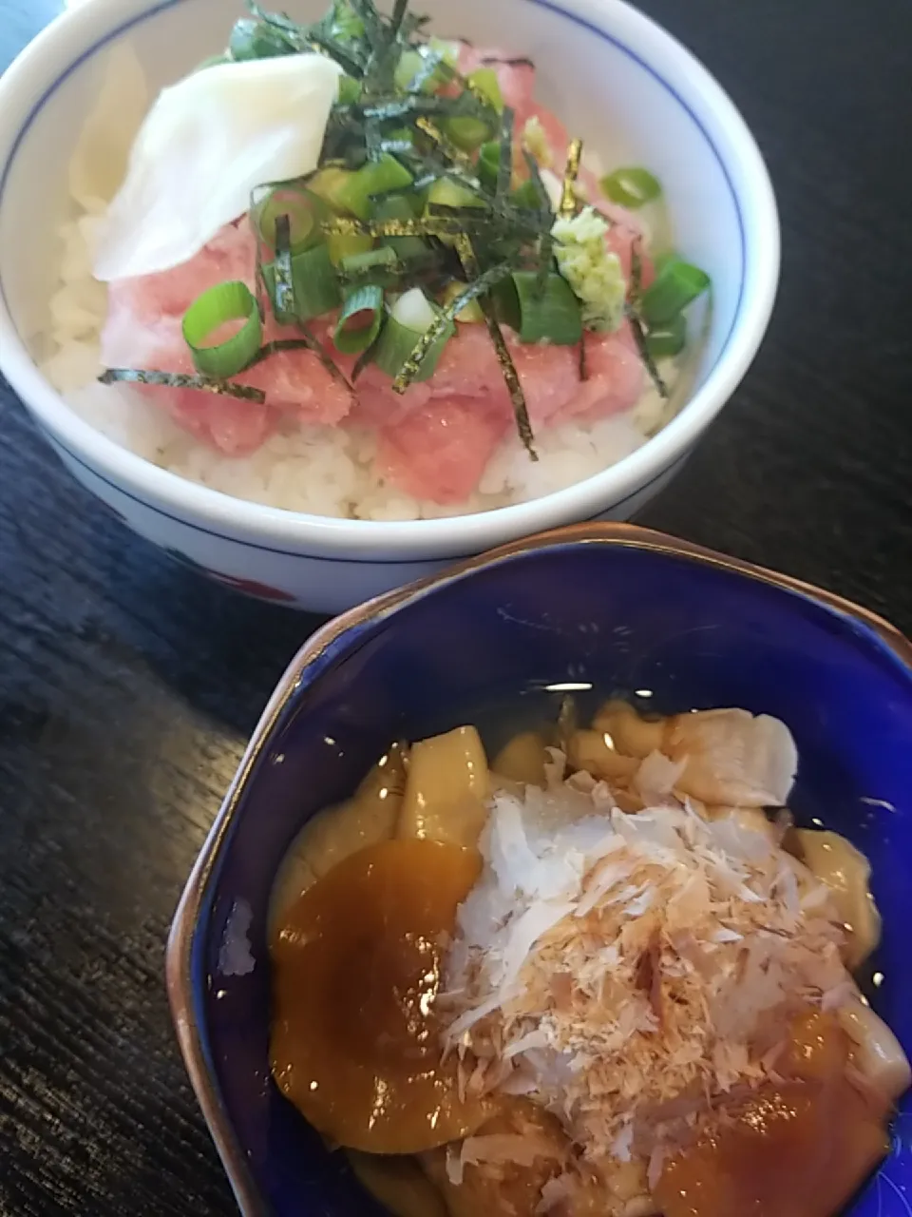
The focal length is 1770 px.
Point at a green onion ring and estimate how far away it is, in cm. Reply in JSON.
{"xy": [217, 317], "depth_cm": 24.2}
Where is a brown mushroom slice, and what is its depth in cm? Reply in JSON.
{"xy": [372, 998], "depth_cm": 23.0}
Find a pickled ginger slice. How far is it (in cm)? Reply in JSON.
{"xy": [213, 157], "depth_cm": 24.6}
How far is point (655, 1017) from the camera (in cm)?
22.4
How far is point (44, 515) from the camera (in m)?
0.28
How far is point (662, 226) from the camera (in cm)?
27.7
